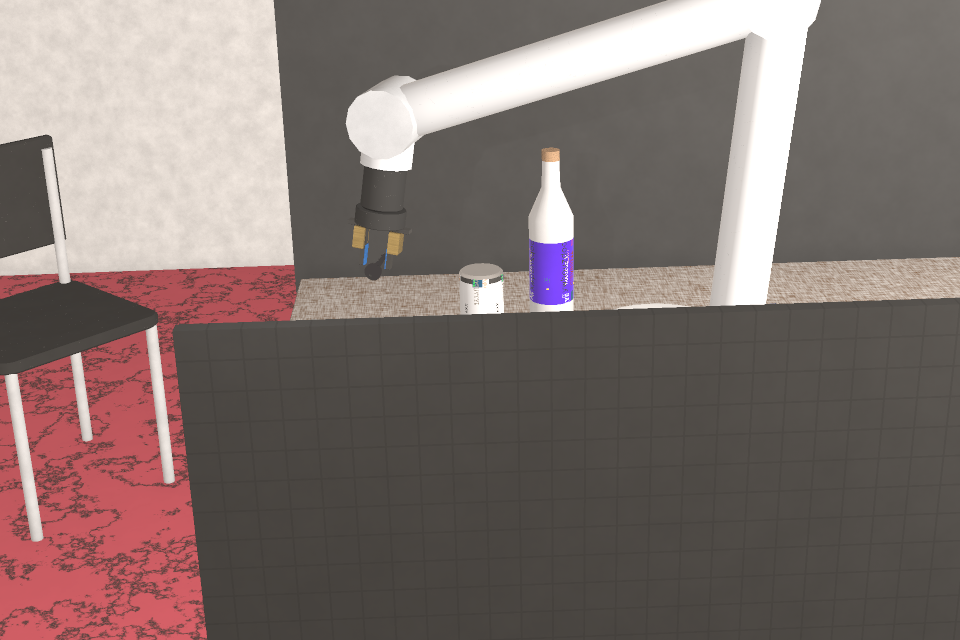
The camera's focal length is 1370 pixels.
Input: Does pixel (745,202) sit beyond the 3.4 m mark from the camera? Write 1 for yes and 0 for no.
Output: 0
Input: I'm checking: the bottle located at (551,242) further than 1 m from the camera? Write 1 for yes and 0 for no.
Output: 1
Input: Tell me the distance from the viewpoint to the can located at (481,289). Answer in meters. Round it.
Output: 2.3 m
Input: Would pixel (521,367) be farther from the viewpoint than pixel (482,290)? Write 1 for yes and 0 for no.
Output: 0
Input: Say the depth of pixel (558,151). Answer in meters. Round it.
Output: 2.3 m
Input: Report the point-to-point distance between the can located at (481,289) and pixel (558,151). Answer in meters. Round it.
Output: 0.3 m
Input: Which is closer to where the photo was taken from, pixel (317,439) or pixel (122,46)?
Output: pixel (317,439)
Input: I want to know how far pixel (492,310) is from the camera. Answer in meters. Round it.
Output: 2.3 m
